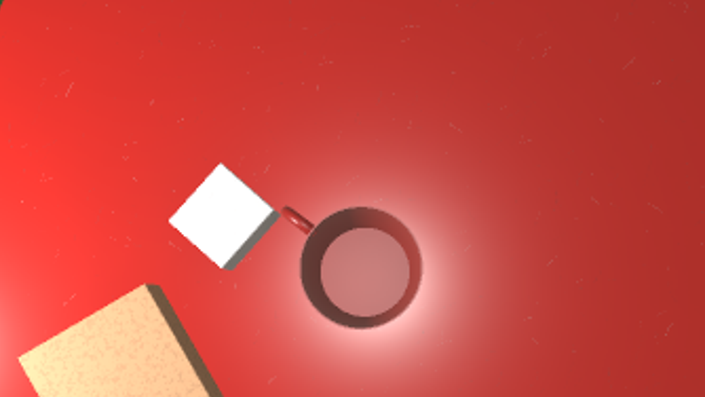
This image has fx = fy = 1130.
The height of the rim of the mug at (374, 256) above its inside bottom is 109 mm.
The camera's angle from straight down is 6°.
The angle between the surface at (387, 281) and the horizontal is 0°.
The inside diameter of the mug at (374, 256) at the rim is 96 mm.
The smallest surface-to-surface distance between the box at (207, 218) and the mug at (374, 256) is 7 mm.
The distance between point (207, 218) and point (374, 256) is 153 mm.
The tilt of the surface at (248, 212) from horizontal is 0°.
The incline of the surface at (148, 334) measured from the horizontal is 0°.
